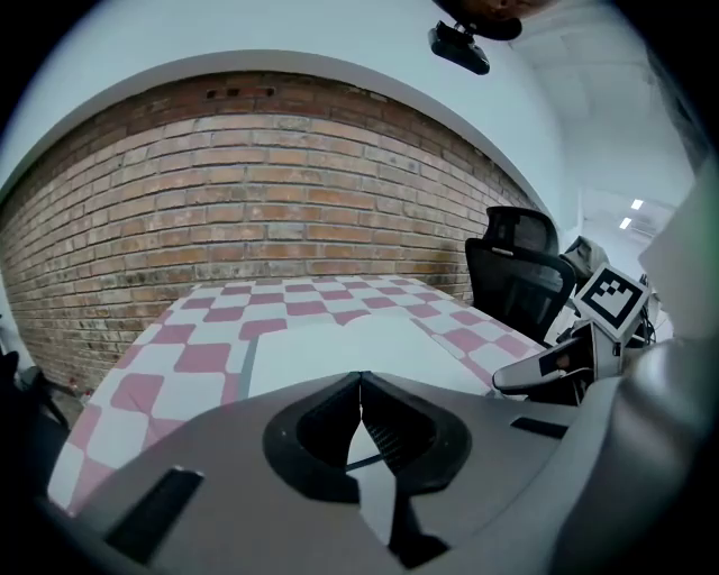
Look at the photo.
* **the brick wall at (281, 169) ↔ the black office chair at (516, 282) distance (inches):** 34
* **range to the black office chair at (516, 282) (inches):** 19
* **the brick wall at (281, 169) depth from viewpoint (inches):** 16
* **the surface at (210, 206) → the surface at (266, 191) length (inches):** 7
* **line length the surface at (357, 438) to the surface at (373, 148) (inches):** 28
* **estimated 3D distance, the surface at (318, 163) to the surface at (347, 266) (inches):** 14
